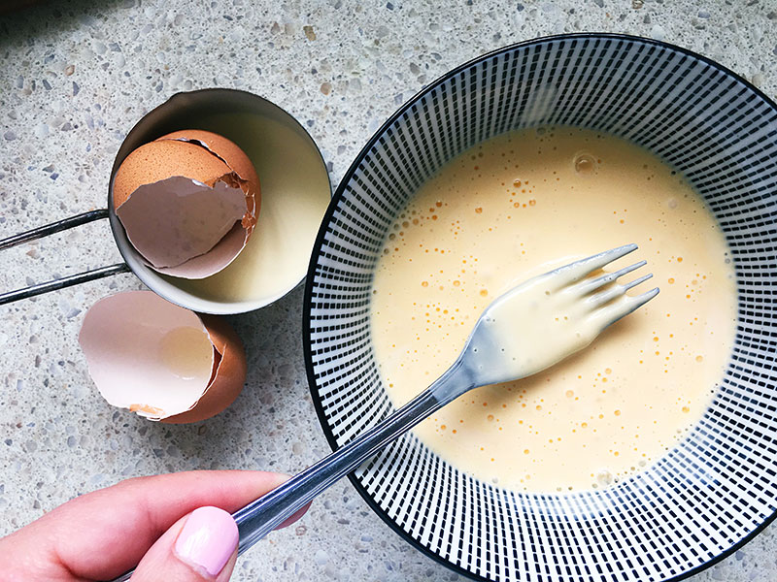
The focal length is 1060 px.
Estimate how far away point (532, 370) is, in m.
0.300
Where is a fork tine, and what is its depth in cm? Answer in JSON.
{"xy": [591, 264], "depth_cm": 30.0}
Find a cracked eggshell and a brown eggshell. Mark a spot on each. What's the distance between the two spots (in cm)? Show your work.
Cracked eggshell: pixel (162, 357), depth ≈ 32.5 cm
Brown eggshell: pixel (165, 167), depth ≈ 29.3 cm
Offset in the image plane ≈ 5.5 cm
Depth offset = 32.5 − 29.3 = 3.2 cm
Total distance = √(offset in the image plane² + depth offset²) = √(5.5² + 3.2²) = 6.4 cm
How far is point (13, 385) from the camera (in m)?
0.335
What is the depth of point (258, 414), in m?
0.325
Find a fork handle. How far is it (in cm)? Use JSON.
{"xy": [342, 462], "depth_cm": 28.2}
